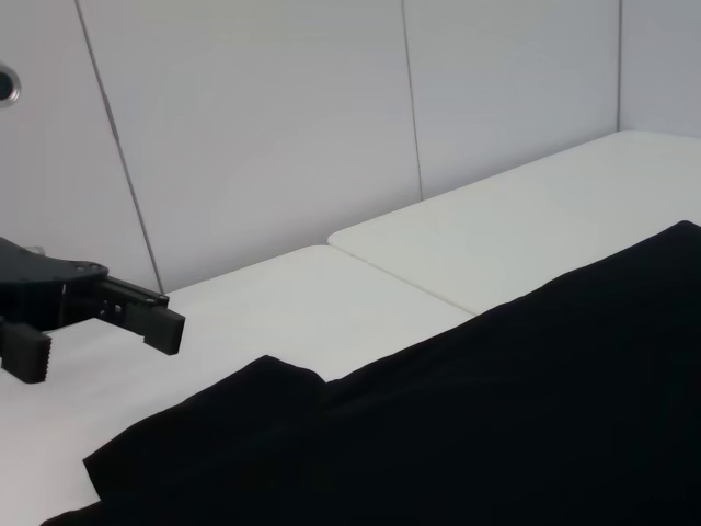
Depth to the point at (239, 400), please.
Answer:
approx. 53.5 centimeters
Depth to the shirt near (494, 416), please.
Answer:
approx. 47.1 centimeters
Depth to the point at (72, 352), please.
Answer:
approx. 66.7 centimeters
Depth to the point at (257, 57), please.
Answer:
approx. 78.8 centimeters
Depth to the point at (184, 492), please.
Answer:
approx. 44.3 centimeters
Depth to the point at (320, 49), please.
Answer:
approx. 82.1 centimeters
